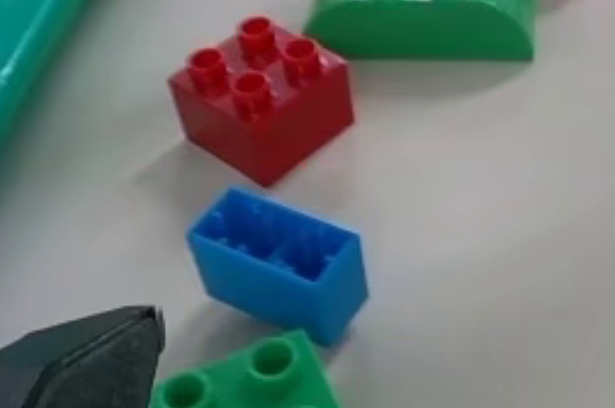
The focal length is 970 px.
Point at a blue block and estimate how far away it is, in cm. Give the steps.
Pixel: (280, 263)
Endpoints: (193, 228), (366, 300)
Span in pixels = sqrt((366 - 193)^2 + (300 - 228)^2) = 187 px
True span: about 3.8 cm
Depth = focal length * true span / span in pixels = 970 * 3.8 / 187 = 19.7 cm
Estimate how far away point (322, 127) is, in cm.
24.1
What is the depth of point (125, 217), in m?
0.23
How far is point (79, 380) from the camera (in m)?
0.08
